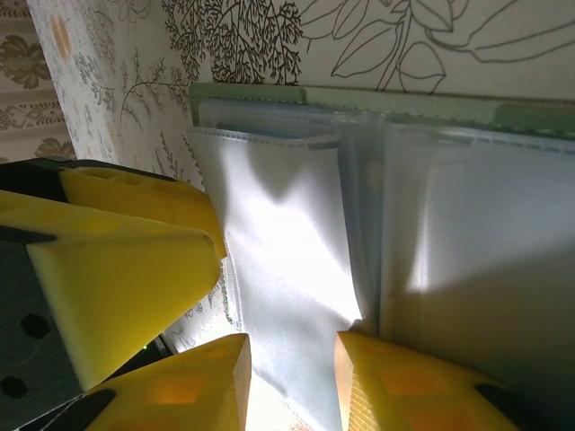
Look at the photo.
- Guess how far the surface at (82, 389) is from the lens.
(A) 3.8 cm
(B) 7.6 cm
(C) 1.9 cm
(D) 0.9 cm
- (B) 7.6 cm
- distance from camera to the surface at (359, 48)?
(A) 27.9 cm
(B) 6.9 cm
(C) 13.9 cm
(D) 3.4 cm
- (B) 6.9 cm
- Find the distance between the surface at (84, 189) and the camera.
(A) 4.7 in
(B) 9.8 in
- (A) 4.7 in
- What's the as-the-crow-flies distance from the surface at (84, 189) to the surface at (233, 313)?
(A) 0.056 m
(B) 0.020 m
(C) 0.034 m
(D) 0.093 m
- (D) 0.093 m
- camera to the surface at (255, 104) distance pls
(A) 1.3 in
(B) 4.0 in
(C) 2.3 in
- (B) 4.0 in
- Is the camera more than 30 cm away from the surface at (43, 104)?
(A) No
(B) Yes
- (B) Yes
